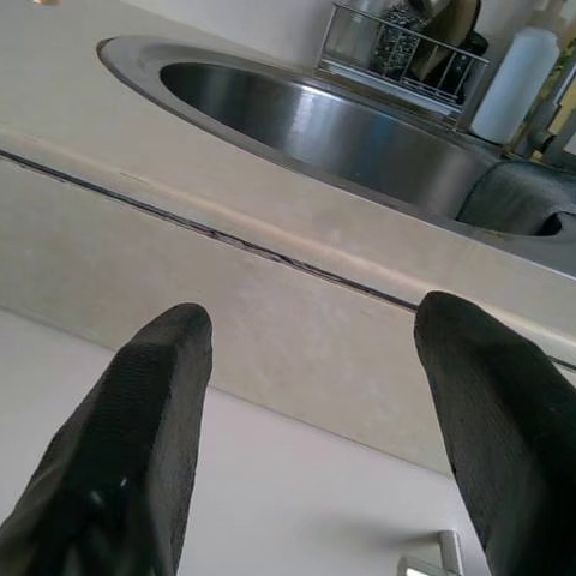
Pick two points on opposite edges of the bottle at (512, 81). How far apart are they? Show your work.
Real span ~ 5.5 cm
Endpoints: (497, 74), (537, 94)
Apparent span = sqrt((537 - 497)**2 + (94 - 74)**2) = 45 px
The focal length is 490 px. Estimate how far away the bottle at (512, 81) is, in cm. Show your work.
Depth = focal length * real span / apparent span = 490 * 5.5 / 45 = 59.9 cm
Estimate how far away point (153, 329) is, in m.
0.086
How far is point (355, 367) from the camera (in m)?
0.199
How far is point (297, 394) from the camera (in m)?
0.211
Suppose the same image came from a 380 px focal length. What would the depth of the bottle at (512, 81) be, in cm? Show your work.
Depth = focal length * real span / apparent span = 380 * 5.5 / 45 = 46.4 cm
